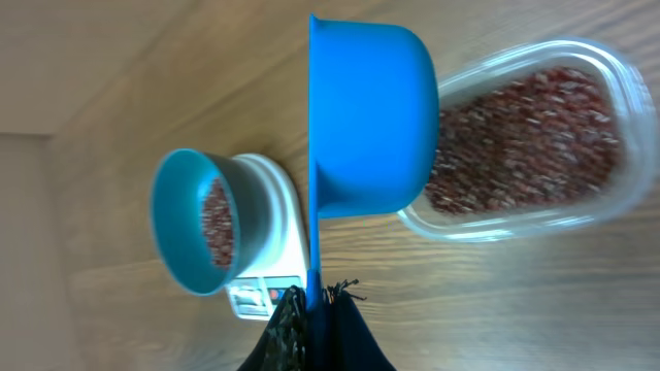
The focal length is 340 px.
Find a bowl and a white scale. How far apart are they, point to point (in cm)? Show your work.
Bowl: pixel (189, 169), depth ≈ 42.1 cm
White scale: pixel (275, 271), depth ≈ 41.8 cm
Difference across the image ≈ 16.9 cm
Depth difference = 42.1 - 41.8 = 0.3 cm
Total distance = √(difference across the image² + depth difference²) = √(16.9² + 0.3²) = 16.9 cm
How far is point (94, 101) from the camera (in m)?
0.739
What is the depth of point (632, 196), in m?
0.183
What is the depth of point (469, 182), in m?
0.271
